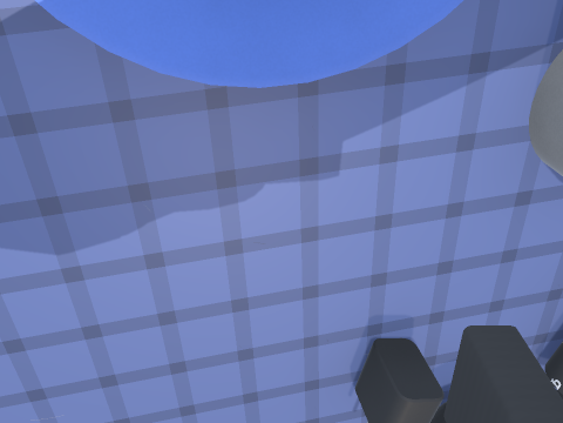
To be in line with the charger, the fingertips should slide 69 mm right.
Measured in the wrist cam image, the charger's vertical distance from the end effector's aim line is 107 mm down.
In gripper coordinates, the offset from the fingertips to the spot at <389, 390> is 66 mm right, 111 mm down and 104 mm forward.
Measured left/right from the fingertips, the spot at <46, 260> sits 67 mm left.
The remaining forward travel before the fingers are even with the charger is 104 mm.
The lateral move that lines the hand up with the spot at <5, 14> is 61 mm left.
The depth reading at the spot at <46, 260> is 194 mm.
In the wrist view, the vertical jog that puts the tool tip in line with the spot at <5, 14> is 43 mm up.
